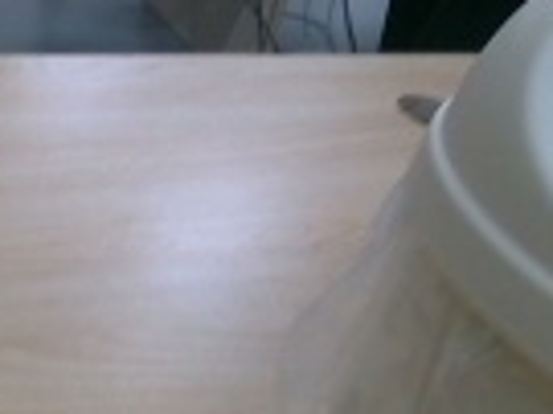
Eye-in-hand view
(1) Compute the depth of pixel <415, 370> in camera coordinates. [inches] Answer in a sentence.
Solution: From where the picture was taken, pixel <415, 370> is about 7.4 inches away.
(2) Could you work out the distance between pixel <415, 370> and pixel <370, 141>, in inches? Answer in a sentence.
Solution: Pixel <415, 370> and pixel <370, 141> are 13.5 inches apart.
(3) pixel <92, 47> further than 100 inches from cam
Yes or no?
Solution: No
